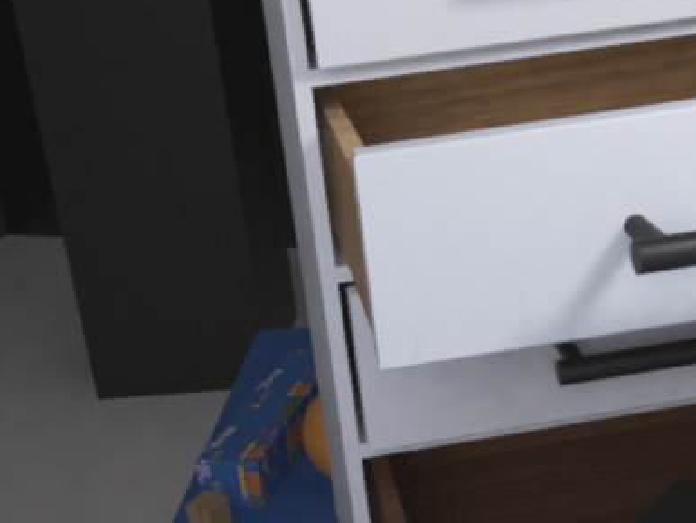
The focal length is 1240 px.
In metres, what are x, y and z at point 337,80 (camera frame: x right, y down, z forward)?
(-0.004, -0.072, 0.498)

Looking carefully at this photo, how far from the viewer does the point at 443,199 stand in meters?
0.393

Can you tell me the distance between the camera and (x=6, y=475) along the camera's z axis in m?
2.807

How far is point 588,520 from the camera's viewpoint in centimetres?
61.4

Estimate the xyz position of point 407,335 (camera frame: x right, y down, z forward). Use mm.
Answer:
(20, 24, 406)

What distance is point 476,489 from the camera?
0.657 meters

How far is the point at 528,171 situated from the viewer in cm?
39.3

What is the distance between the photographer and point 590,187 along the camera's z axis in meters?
0.397

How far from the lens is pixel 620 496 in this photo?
63.1 cm

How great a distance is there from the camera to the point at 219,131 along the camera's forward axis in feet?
9.479

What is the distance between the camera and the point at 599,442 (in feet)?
2.264
